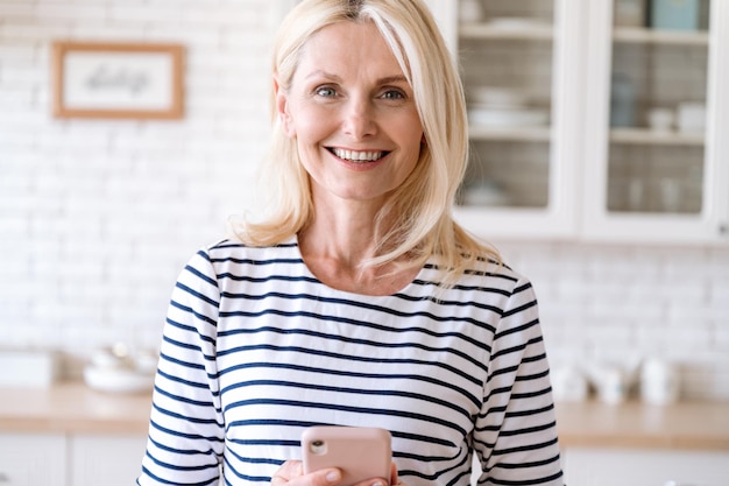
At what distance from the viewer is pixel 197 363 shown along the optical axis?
1381mm

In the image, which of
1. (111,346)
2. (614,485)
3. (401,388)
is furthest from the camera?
(111,346)

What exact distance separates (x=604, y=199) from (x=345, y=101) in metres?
1.68

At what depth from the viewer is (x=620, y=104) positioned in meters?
2.89

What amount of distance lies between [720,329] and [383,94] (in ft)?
7.28

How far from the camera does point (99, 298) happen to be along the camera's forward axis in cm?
315

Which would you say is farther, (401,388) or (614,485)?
(614,485)

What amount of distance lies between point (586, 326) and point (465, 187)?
0.68m

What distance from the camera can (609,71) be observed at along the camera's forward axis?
284 cm

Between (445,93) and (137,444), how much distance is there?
5.34ft

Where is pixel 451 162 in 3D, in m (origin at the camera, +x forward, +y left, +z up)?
(1.45, -0.13, 0.12)

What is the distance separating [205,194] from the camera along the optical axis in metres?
3.13

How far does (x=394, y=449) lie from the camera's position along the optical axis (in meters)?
1.35

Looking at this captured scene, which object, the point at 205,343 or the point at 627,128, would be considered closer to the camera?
the point at 205,343

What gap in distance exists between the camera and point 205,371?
1.38 m

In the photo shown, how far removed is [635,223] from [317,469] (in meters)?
1.90

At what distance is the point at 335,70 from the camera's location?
134cm

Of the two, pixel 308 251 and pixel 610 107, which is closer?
pixel 308 251

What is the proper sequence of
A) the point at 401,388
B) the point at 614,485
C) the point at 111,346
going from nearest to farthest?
the point at 401,388 < the point at 614,485 < the point at 111,346

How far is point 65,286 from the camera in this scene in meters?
3.14

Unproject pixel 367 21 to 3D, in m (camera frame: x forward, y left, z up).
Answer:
(1.35, 0.00, 0.31)

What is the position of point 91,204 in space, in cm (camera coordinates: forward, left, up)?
(314, 90, 13)

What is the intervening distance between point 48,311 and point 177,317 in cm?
193
